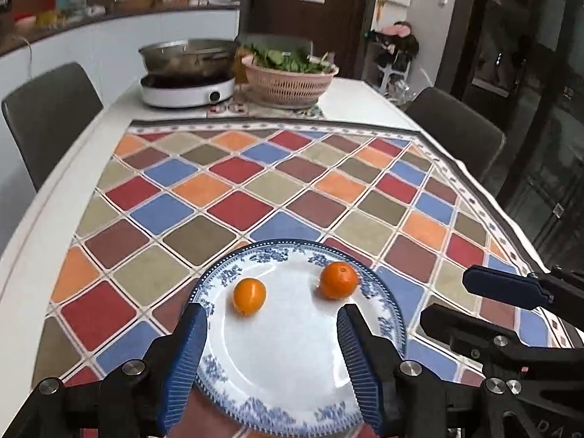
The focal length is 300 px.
To get the smaller orange at 249,296 over to the larger orange at 338,279, would it have to go right or left in the image?
right
i want the smaller orange at 249,296 where the blue-and-white plate at 275,412 is. how far left/right, up/down and forward/back in camera terms? Answer in metres.
0.024 m right; 0.085 m down; 0.065 m back
Is the smaller orange at 249,296 too wide for the fingers, given they open to 0.02 m? (yes/no)
yes
To bring the blue-and-white plate at 275,412 over to the larger orange at 338,279, does the robot need to move it down or up in the image?
up
